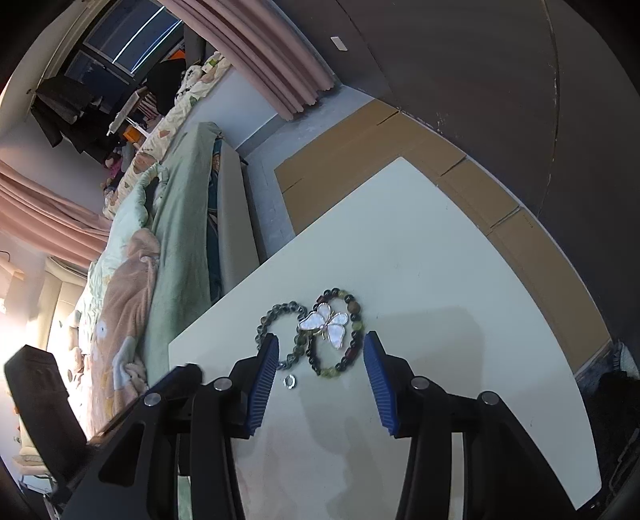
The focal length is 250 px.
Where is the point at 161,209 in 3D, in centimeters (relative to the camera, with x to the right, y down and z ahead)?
(-55.9, -22.7, 71.4)

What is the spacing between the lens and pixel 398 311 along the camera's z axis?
178 millimetres

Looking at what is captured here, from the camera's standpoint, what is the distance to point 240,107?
125.7 cm

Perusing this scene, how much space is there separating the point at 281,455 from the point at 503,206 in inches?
29.46

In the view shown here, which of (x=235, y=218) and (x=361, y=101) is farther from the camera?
(x=361, y=101)

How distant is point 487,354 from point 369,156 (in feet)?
3.05

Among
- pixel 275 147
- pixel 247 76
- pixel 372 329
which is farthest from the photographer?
pixel 275 147

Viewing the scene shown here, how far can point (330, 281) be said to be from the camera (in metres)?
0.22

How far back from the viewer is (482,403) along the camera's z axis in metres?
0.06

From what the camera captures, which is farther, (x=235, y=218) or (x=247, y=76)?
(x=247, y=76)

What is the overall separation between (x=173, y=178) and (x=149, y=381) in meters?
0.78

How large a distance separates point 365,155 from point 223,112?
1.03m

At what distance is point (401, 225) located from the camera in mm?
200

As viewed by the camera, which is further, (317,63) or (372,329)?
(317,63)

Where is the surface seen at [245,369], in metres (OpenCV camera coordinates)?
(-0.029, 0.037, 0.088)

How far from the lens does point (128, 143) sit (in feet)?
4.92

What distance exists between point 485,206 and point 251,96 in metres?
1.46

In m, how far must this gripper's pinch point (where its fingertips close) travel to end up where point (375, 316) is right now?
0.07

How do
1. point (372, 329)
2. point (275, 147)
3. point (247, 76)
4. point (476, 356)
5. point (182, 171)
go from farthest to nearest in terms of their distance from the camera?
1. point (275, 147)
2. point (247, 76)
3. point (182, 171)
4. point (372, 329)
5. point (476, 356)

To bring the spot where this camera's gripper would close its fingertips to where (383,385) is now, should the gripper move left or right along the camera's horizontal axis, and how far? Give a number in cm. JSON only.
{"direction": "right", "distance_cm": 2.2}

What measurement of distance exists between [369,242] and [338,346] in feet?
0.31

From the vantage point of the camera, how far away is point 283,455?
0.18 metres

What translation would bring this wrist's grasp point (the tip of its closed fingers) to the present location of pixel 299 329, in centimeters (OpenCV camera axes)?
(-2.0, 1.3, 8.6)

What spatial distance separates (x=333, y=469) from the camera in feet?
0.51

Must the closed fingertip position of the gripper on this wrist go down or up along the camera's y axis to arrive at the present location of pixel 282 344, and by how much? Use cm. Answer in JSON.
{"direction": "down", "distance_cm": 3.1}

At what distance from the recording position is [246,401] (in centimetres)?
7.1

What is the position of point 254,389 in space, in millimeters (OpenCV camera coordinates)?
(-23, 40, 77)
